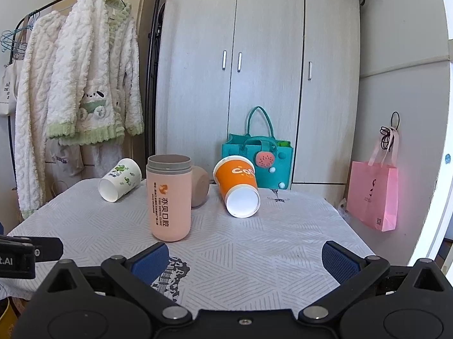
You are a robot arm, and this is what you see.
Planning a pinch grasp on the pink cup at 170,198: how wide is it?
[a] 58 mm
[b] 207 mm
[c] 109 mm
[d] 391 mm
a
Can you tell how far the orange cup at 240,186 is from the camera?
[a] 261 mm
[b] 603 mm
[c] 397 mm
c
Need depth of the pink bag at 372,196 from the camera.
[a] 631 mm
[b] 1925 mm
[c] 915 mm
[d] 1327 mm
c
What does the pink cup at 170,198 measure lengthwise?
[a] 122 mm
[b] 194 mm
a
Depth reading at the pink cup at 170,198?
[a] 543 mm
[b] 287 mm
b
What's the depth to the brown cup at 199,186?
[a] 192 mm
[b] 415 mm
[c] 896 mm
b
